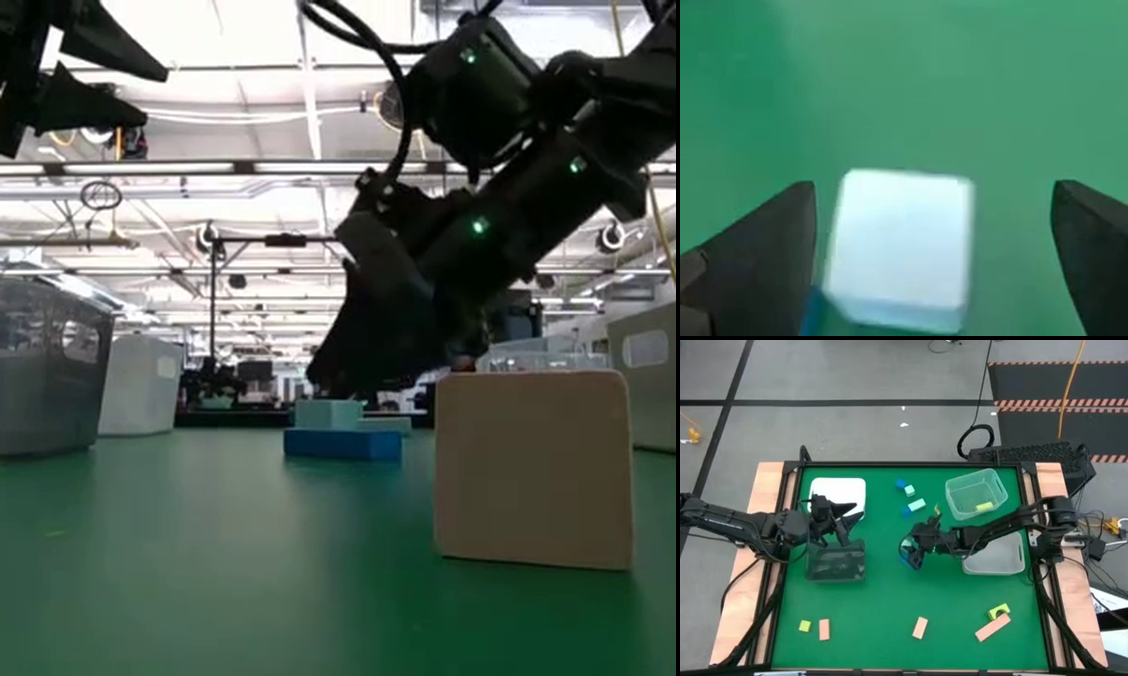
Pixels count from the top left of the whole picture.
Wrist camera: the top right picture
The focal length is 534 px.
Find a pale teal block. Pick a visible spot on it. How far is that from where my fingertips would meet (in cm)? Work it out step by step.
Where the fingertips would meet: at (931, 202), depth ≈ 10.9 cm
Pale teal block: at (900, 248), depth ≈ 11.3 cm
Ahead = object depth - fingertip depth = 11.3 - 10.9 = 0.4 cm
Right of the fingertips ≈ -0.6 cm
Down from the fingertips ≈ 1.0 cm
Total distance = √(ahead² + right² + down²) = √(0.4² + (-0.6)² + 1.0²) = 1.2 cm
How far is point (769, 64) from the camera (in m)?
0.180
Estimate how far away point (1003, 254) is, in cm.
13.9
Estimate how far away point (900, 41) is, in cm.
17.9
